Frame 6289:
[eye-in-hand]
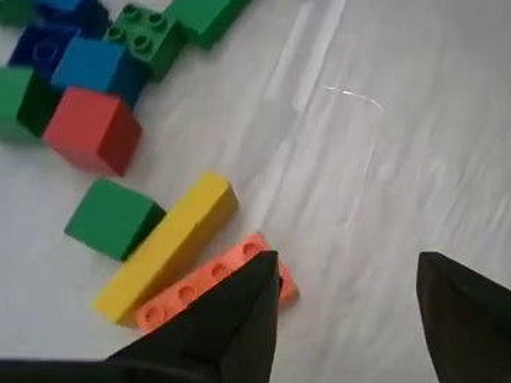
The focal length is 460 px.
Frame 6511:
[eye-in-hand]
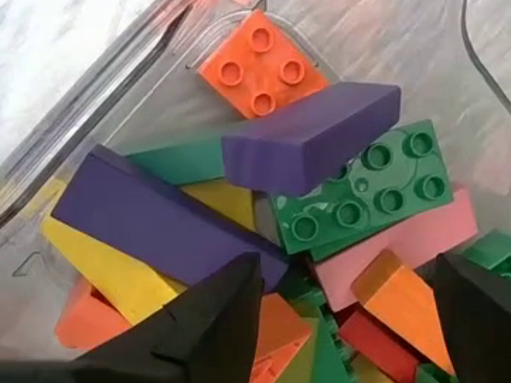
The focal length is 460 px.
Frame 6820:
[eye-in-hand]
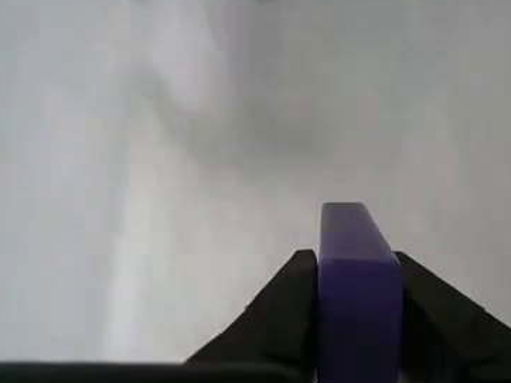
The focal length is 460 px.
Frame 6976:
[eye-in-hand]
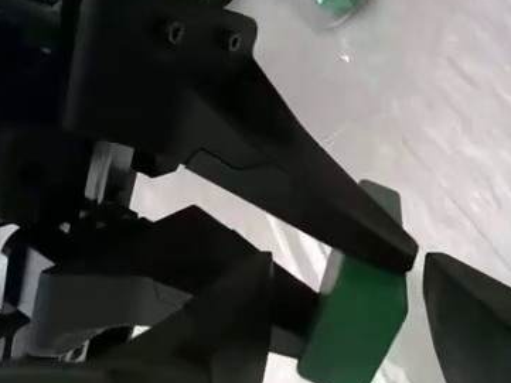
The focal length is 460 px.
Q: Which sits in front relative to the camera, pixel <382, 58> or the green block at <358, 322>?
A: the green block at <358, 322>
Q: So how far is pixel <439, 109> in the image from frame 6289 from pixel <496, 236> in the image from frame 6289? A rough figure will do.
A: Around 7 centimetres, point to point.
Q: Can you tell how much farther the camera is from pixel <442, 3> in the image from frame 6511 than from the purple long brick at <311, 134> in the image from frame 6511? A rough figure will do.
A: By about 9 centimetres.
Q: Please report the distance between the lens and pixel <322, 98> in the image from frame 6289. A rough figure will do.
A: It's roughly 25 centimetres from the lens.
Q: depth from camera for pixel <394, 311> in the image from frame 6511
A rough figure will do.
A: 18 centimetres.
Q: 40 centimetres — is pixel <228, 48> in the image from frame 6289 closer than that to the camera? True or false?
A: True.
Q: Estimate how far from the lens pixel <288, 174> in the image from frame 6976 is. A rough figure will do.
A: Depth: 10 centimetres.
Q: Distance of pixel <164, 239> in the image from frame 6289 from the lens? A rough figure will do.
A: It's 20 centimetres away.
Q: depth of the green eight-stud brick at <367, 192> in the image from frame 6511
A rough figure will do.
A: The camera is 16 centimetres from the green eight-stud brick at <367, 192> in the image from frame 6511.
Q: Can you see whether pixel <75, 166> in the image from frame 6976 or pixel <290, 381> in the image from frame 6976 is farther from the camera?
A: Pixel <290, 381> in the image from frame 6976 is more distant.
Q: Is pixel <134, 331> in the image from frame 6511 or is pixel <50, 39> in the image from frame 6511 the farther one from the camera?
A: I think pixel <50, 39> in the image from frame 6511.
